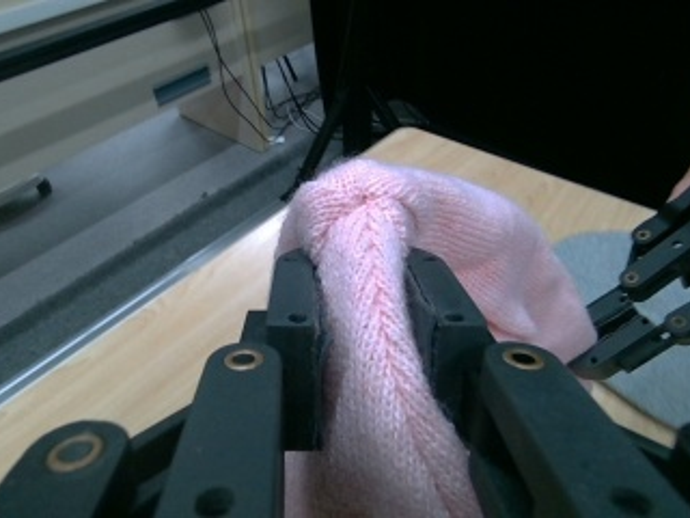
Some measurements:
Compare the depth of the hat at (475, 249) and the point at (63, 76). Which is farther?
The point at (63, 76)
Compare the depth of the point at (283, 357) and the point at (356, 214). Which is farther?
The point at (356, 214)
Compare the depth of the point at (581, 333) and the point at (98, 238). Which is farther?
The point at (98, 238)
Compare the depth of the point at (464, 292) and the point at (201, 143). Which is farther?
The point at (201, 143)
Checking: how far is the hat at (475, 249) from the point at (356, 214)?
2.0 inches
